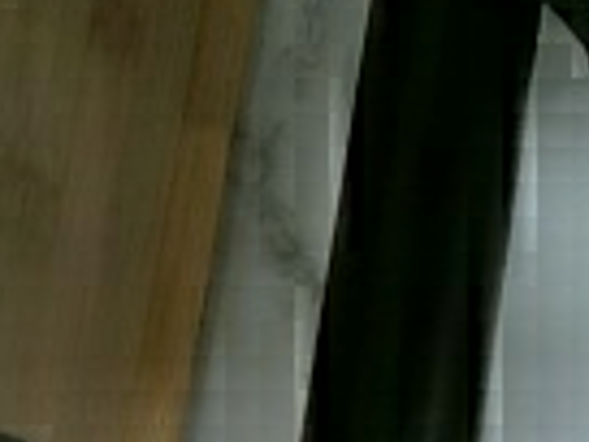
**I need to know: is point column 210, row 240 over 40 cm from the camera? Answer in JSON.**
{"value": false}

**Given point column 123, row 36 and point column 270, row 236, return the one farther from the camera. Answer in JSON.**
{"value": "point column 270, row 236"}

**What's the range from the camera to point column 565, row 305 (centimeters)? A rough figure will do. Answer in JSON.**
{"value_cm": 24}

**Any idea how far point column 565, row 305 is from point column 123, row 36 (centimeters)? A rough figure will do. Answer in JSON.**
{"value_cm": 10}

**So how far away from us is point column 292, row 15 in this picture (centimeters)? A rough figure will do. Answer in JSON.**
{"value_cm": 26}

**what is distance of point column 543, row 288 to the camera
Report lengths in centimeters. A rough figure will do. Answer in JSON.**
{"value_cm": 24}

